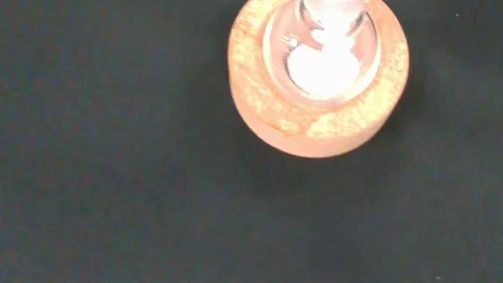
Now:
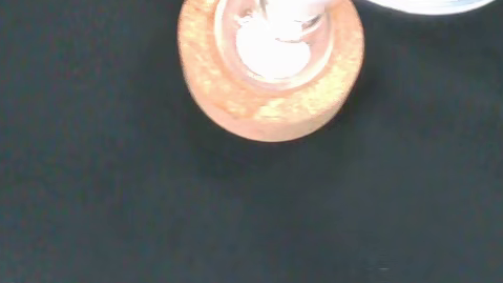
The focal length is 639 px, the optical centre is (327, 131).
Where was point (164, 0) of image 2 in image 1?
[209, 25]
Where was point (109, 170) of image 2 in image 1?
[167, 194]
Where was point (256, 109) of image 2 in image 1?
[308, 126]
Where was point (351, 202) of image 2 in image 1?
[404, 213]
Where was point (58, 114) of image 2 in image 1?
[115, 142]
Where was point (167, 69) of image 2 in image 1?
[216, 92]
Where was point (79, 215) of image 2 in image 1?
[141, 239]
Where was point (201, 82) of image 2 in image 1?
[252, 102]
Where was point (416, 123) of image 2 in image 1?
[463, 131]
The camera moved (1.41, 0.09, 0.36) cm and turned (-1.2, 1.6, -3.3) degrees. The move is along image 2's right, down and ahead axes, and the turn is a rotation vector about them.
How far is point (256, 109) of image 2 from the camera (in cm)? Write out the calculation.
Same point in image 1: (308, 126)
Lens distortion: small
Corrected for the turn = (308, 126) rotated by (1.2, -1.6, 3.3) degrees = (291, 111)
Parallax in x = 291 − 256 = 35 px
Pixels from centre = 291 − 327 = -36 px
Depth = (focal length × move right − pixels from centre × move ahead) ÷ parallax = (639 × 1.41 − (-36) × 0.36) ÷ 35 = (900.99 − (-12.96)) ÷ 35 = 913.95 ÷ 35 = 26.1 cm
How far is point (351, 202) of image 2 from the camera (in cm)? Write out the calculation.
Same point in image 1: (404, 213)
Lens distortion: small
Corrected for the turn = (404, 213) rotated by (1.2, -1.6, 3.3) degrees = (381, 203)
Parallax in x = 381 − 351 = 30 px
Pixels from centre = 381 − 327 = 54 px
Depth = (focal length × move right − pixels from centre × move ahead) ÷ parallax = (639 × 1.41 − 54 × 0.36) ÷ 30 = (900.99 − 19.44) ÷ 30 = 881.55 ÷ 30 = 29.4 cm
